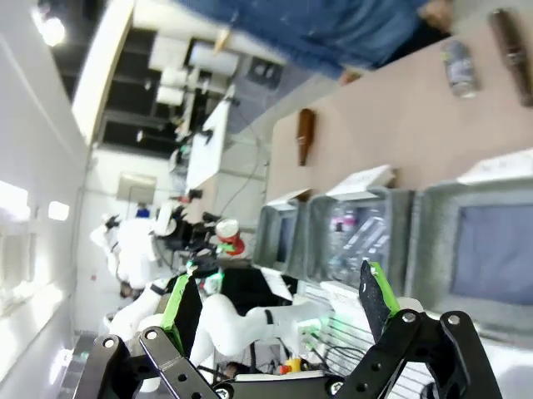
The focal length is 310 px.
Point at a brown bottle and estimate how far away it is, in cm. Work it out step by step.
Location: (306, 124)
Endpoints: (302, 166), (307, 109)
Size in pixels = √((307 - 302)² + (166 - 109)²) = 57 px
Physical size ≈ 19.2 cm
Distance from the camera = focal length · physical size / size in pixels = 310 · 19.2 / 57 = 104.4 cm
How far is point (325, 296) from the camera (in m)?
1.02
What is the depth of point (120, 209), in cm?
522.6
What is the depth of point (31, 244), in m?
2.41
